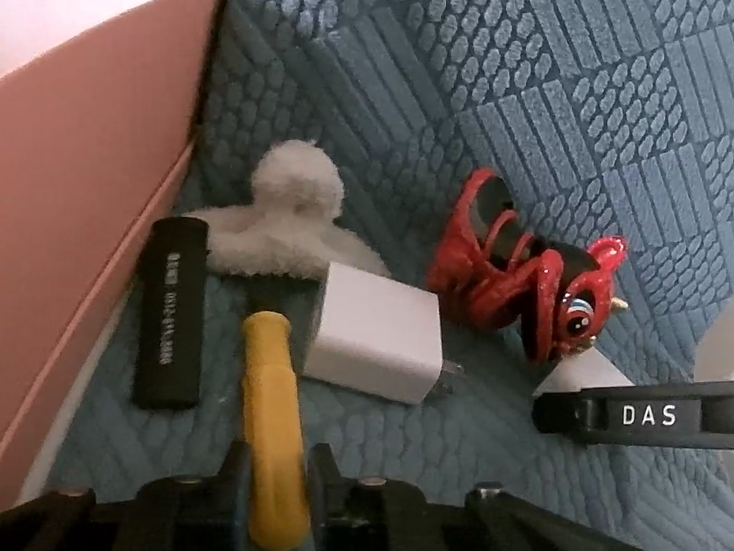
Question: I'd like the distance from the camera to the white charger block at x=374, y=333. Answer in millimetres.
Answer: 203 mm

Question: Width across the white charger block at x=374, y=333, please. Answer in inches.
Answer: 2 in

